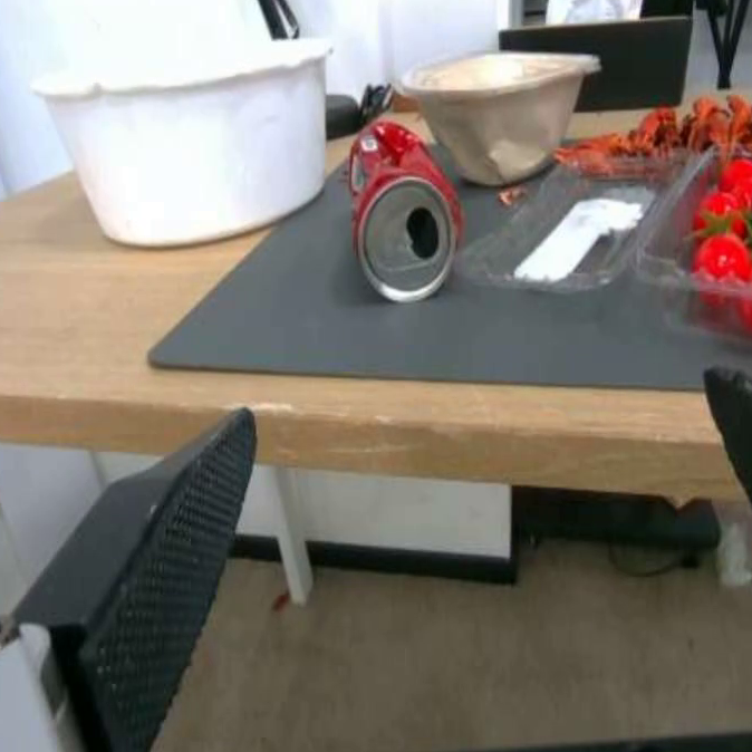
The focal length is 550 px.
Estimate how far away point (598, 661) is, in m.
1.010
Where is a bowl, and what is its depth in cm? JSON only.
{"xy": [497, 109], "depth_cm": 41.0}
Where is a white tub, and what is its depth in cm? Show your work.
Pixel: (203, 151)
Endpoints: (75, 165), (324, 129)
Size in the image = sqrt((324 - 75)^2 + (165 - 129)^2) = 252 px
True size ≈ 18.5 cm
Distance from the camera = focal length * true size / size in the image = 550 * 18.5 / 252 = 40.4 cm
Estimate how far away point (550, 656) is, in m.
1.024
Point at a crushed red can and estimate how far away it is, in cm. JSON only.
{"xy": [407, 210], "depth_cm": 29.1}
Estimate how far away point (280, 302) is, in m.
0.323
